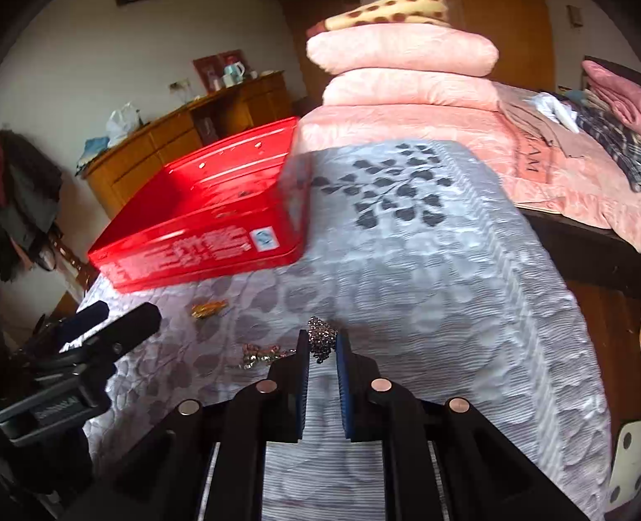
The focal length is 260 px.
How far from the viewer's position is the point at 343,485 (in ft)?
0.286

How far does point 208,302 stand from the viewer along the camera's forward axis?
0.649 feet

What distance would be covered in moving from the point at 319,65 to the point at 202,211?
89.7 cm

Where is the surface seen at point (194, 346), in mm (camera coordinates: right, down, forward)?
(-95, 63, 168)

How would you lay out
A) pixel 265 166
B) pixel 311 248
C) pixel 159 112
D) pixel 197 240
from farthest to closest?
1. pixel 159 112
2. pixel 265 166
3. pixel 311 248
4. pixel 197 240

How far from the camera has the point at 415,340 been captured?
13.5 cm

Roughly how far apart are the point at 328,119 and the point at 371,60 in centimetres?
27.0

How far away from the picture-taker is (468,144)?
1.763 ft

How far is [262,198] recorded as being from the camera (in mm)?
164

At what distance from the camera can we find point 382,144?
0.346m

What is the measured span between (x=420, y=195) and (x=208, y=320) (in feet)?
0.736

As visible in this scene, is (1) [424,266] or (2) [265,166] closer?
(1) [424,266]

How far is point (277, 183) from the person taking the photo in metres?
0.167

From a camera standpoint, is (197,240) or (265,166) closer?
(197,240)

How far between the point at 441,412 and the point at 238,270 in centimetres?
18.6

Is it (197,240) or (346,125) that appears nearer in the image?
(197,240)

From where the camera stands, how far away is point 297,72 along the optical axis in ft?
10.406

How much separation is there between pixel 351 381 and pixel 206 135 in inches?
82.92

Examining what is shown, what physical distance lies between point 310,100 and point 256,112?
1.856m

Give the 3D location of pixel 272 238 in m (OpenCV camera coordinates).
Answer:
(-0.036, -0.016, 0.187)

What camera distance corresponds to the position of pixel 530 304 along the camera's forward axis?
126mm

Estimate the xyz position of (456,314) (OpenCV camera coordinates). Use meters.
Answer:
(0.085, 0.033, 0.140)

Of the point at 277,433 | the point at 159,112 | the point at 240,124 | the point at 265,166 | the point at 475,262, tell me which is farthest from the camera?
the point at 240,124
